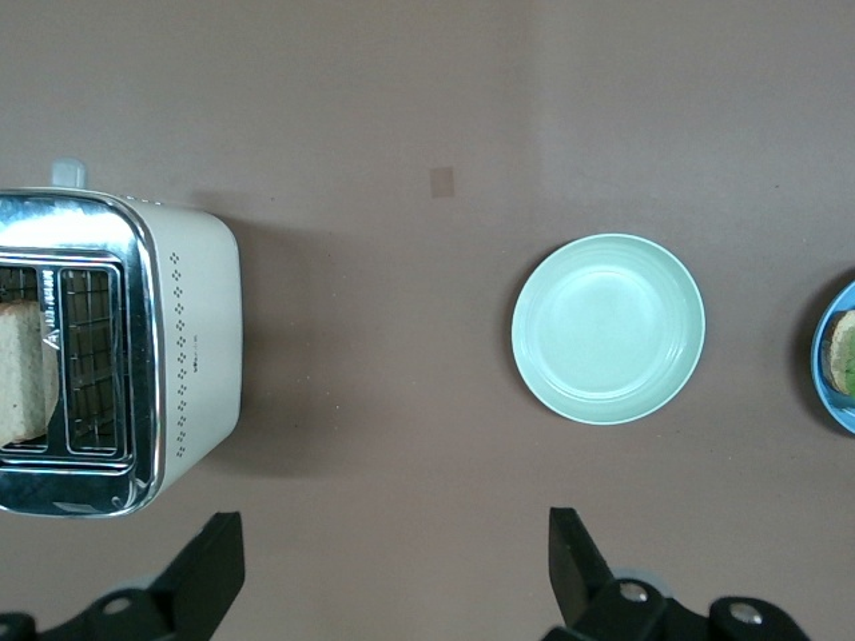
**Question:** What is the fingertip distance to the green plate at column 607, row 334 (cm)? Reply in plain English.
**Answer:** Straight-line range from the fingertips to the green plate at column 607, row 334: 43.4 centimetres.

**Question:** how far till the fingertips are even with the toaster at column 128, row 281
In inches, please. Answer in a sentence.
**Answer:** The along-axis distance from the fingertips to the toaster at column 128, row 281 works out to 8.3 inches.

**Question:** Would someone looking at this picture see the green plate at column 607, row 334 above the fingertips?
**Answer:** Yes.

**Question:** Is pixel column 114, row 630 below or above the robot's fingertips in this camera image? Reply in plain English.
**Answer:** Pixel column 114, row 630 appears below the robot's fingertips in the camera image.

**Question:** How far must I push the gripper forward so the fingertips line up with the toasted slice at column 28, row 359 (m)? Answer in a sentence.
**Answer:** Only counting the approach direction, the toasted slice at column 28, row 359 is forward of the fingertip plane by 0.215 metres.

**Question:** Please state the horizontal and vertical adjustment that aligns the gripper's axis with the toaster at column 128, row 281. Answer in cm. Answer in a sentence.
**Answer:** The sideways and vertical offset from the gripper's axis to the toaster at column 128, row 281 is 20.6 centimetres to the left and 7.6 centimetres up.

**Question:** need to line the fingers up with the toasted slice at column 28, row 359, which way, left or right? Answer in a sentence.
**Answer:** In the photo, the toasted slice at column 28, row 359 is found to the left of the gripper.

